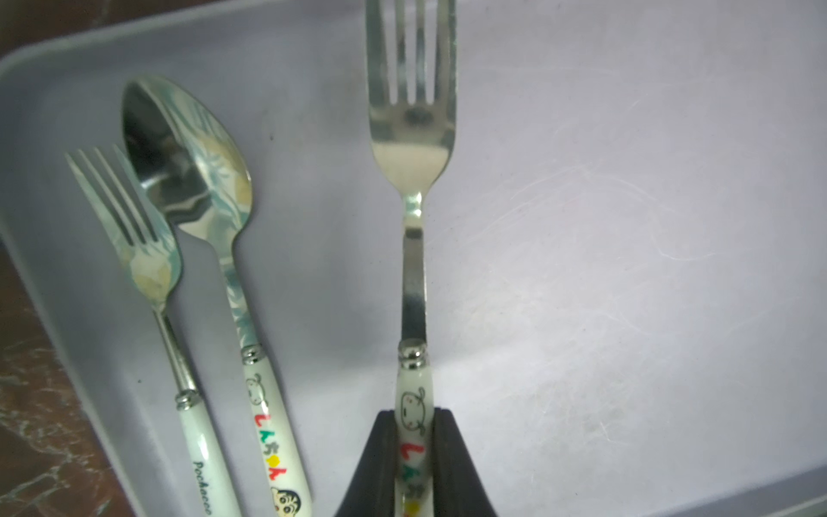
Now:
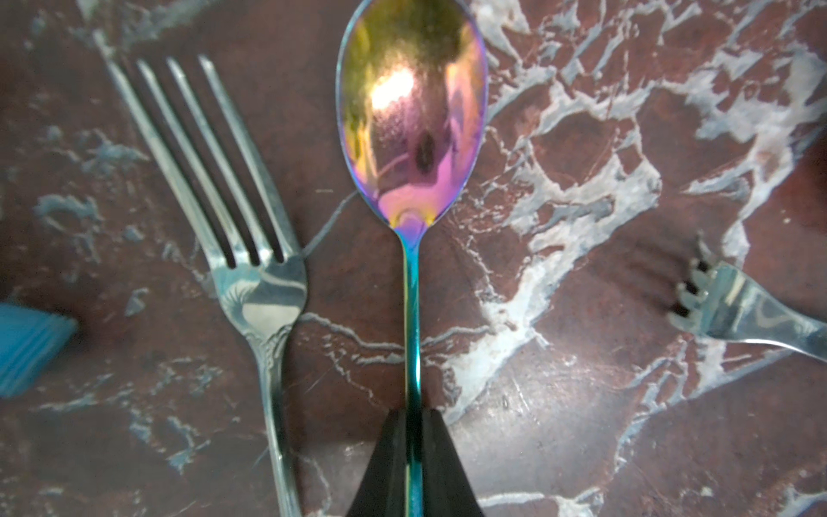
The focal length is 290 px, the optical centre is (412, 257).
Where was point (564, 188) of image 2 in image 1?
out of view
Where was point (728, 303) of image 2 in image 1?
out of view
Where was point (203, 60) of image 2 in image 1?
out of view
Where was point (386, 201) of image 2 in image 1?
moved
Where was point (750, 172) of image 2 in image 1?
out of view
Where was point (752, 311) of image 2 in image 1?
out of view
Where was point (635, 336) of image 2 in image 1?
out of view
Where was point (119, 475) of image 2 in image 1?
out of view
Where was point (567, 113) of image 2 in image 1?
out of view
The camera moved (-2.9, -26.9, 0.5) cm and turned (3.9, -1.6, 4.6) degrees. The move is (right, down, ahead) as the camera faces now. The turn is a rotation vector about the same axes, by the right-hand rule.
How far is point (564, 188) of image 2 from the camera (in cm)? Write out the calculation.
In image 1: out of view, so can't triangulate
Estimated depth: about 9.3 cm
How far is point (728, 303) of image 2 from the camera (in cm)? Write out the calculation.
In image 1: out of view, so can't triangulate
Estimated depth: about 9.8 cm
